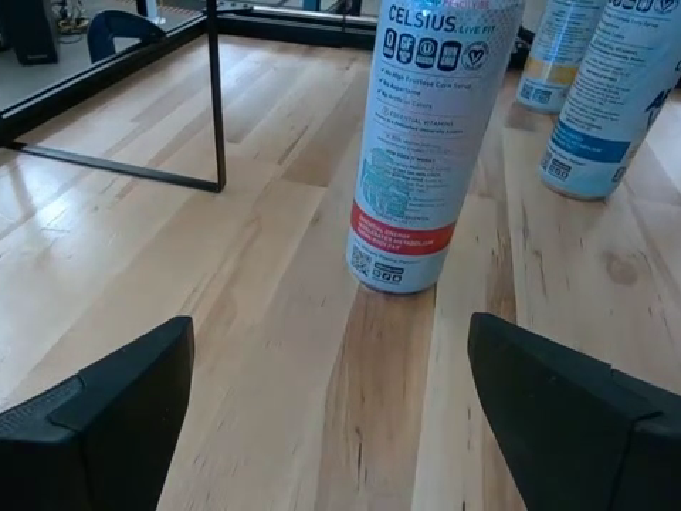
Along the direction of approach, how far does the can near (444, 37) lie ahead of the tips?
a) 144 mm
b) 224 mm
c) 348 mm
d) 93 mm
d
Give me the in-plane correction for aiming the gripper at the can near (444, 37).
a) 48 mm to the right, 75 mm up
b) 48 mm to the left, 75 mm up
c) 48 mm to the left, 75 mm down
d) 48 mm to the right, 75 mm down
a
